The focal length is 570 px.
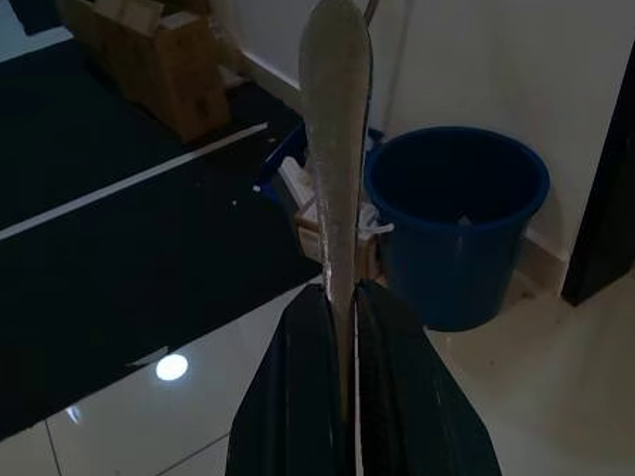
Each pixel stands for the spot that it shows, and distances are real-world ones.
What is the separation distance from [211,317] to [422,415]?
1042 mm

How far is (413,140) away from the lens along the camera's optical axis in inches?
39.80

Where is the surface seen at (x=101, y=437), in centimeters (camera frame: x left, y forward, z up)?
(34.7, 92.4, -32.1)

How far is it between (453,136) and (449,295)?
10.69 inches

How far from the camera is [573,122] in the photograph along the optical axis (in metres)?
0.88

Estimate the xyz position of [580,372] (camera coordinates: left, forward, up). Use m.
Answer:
(-0.407, 0.944, -0.208)

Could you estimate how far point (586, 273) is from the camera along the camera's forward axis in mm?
986

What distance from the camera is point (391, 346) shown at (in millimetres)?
83

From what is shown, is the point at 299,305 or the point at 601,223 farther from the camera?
the point at 601,223

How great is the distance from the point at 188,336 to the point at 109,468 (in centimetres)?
25.9

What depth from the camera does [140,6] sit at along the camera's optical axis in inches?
54.70

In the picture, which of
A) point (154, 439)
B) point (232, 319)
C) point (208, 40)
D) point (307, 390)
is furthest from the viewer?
point (208, 40)

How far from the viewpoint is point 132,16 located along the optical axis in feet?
4.63

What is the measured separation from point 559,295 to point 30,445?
924 millimetres

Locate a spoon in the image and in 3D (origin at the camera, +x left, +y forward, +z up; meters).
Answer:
(335, 106), at (-0.004, 0.117, 0.026)

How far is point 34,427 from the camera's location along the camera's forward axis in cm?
94.9

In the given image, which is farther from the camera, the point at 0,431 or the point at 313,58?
the point at 0,431

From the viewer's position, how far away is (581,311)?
102.8 cm
